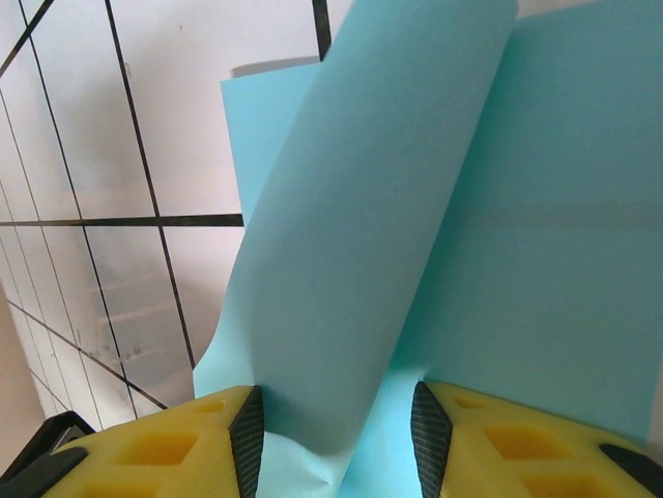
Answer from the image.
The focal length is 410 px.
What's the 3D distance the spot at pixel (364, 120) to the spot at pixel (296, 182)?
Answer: roughly 1.9 centimetres
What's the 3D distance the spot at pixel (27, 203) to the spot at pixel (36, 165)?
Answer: roughly 6.5 centimetres
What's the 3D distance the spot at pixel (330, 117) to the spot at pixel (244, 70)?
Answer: roughly 4.0 centimetres
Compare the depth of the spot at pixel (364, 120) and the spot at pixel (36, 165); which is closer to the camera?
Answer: the spot at pixel (364, 120)
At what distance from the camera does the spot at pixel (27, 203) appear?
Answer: roughly 31.0 centimetres
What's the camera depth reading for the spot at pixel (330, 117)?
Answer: roughly 7.9 centimetres
